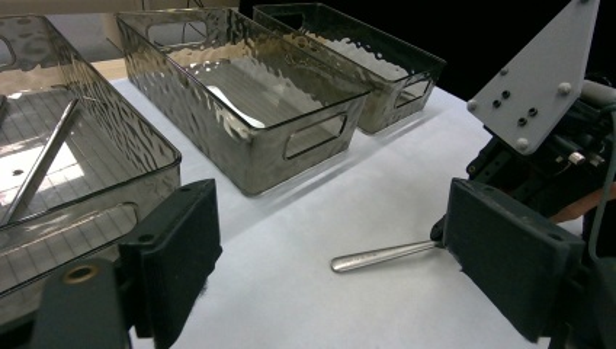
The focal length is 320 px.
> The spot at pixel 429,55 or the spot at pixel 320,21: which one is nearer the camera?
The spot at pixel 429,55
> The spot at pixel 337,55 is how far from the camera?
15.4 in
> Give me the depth of the spot at pixel 284,197.
11.8 in
> How far is the spot at pixel 320,21 located from the spot at pixel 337,55?
8.9 in
> Which is closer to the camera if you compare the spot at pixel 372,226 and the spot at pixel 517,217?
The spot at pixel 517,217
> Can you estimate how far the spot at pixel 372,226 is from the spot at pixel 284,197?
3.4 in
> From the camera, how far is the spot at pixel 224,54?
18.7 in
> Could you tell me how far apart the spot at pixel 224,54 and the spot at pixel 517,217 really are?
18.9 in
